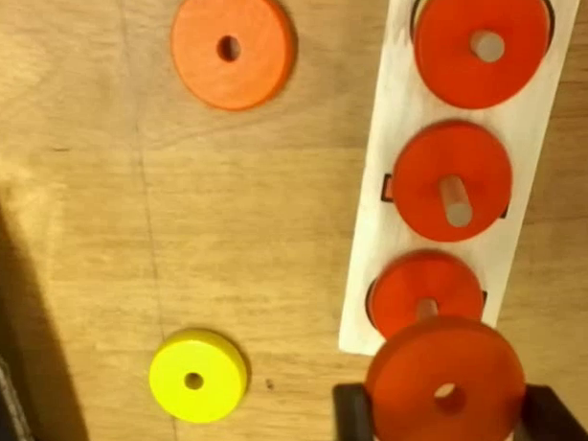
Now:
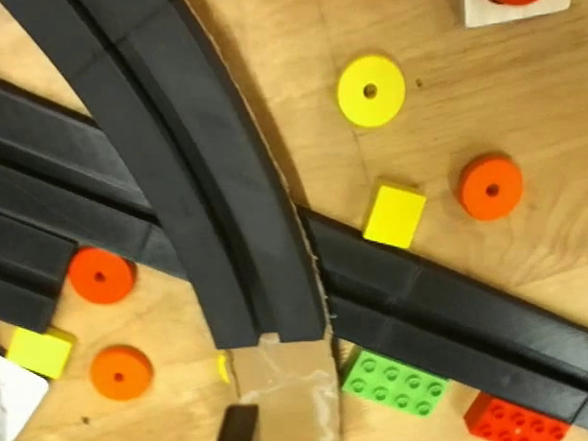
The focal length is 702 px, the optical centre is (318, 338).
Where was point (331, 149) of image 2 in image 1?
[138, 421]
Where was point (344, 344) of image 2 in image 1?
out of view
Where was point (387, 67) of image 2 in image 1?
[222, 360]
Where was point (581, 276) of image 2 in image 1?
out of view
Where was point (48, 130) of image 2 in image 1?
out of view
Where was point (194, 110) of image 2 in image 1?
out of view
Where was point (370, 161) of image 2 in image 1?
out of view
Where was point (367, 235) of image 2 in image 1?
out of view
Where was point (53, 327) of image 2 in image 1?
out of view
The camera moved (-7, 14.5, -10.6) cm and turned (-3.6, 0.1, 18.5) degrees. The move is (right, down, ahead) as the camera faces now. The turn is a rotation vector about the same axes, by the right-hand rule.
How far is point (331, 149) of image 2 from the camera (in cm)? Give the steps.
Match in image 1: (138, 421)
Lens distortion: small
Without the rotation = (138, 421) rotated by (3.6, -0.1, -18.5) degrees = (166, 430)
Shift in y = 430 - 149 = 281 px
Pixels from centre = 430 - 338 = 92 px
Depth = (focal length * move down - pixels from centre * move ahead) / shift = (702 * 14.5 - 92 * (-10.6)) / 281 = (10179 - (-975.2)) / 281 = 11154.2 / 281 = 39.7 cm
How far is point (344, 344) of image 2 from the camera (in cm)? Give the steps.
Match in image 1: out of view, so can't triangulate
Estimated depth ~ 45.7 cm
